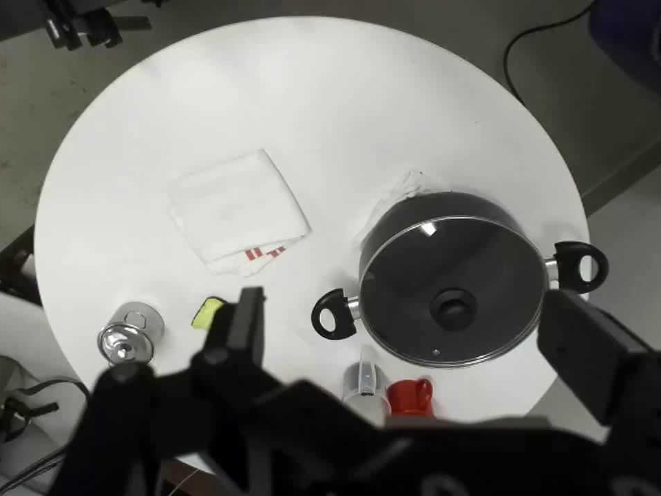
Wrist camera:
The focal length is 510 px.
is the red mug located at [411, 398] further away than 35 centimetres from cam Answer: yes
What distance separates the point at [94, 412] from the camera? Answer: 9.2 centimetres
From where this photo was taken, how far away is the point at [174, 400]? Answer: 10.6 centimetres
